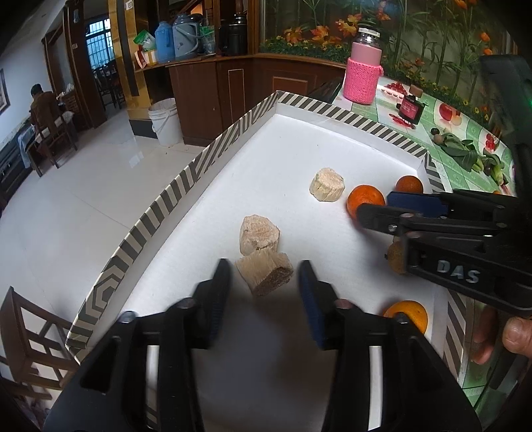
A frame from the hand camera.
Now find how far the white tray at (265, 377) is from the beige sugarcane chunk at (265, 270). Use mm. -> 64
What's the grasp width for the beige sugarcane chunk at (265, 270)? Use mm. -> 27
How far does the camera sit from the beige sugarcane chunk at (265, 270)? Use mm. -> 102
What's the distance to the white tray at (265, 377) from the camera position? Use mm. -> 90
